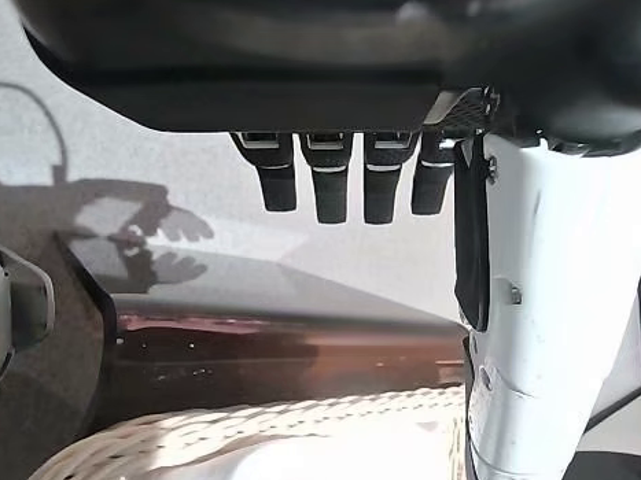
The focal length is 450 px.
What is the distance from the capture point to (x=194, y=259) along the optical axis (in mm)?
594

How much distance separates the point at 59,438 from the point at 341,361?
384 mm

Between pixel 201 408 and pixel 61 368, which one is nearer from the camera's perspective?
pixel 201 408

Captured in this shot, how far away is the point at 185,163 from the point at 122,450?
480 millimetres

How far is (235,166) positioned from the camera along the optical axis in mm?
631

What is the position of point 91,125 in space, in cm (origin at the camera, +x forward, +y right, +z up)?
(53.4, -25.8, 13.0)

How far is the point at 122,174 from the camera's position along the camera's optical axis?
551 millimetres

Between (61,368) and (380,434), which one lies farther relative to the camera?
(61,368)

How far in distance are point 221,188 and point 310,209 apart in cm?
14.6

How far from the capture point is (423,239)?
2.759 feet

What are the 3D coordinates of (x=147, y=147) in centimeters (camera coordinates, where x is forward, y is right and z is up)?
(56.7, -20.9, 11.3)

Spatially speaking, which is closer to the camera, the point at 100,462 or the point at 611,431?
the point at 100,462

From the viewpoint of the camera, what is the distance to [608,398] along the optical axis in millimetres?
1258

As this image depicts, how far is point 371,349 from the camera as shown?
298 mm

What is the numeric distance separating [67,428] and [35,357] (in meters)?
0.085

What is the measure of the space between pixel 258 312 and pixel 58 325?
1.142ft

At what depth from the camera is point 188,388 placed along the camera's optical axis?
22.4cm

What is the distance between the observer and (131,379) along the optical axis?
20.8 cm

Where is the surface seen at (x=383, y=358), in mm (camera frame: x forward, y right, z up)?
(305, 45, -83)

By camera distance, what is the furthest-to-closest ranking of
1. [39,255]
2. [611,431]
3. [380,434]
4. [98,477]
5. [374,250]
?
[611,431] > [374,250] > [39,255] > [380,434] > [98,477]

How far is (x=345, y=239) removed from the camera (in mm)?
736

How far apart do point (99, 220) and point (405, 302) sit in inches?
20.19

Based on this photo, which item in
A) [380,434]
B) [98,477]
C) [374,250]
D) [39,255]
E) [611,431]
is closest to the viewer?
[98,477]
